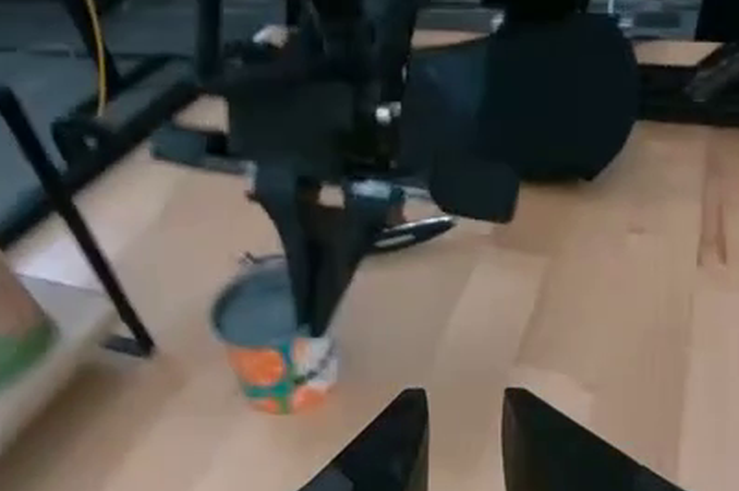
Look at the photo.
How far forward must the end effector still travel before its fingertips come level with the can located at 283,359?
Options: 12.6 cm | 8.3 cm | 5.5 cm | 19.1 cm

19.1 cm

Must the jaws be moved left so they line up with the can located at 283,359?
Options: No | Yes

Yes

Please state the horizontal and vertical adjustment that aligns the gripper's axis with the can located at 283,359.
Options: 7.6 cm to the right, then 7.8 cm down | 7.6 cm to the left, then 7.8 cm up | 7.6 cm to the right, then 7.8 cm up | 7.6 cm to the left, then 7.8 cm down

7.6 cm to the left, then 7.8 cm down

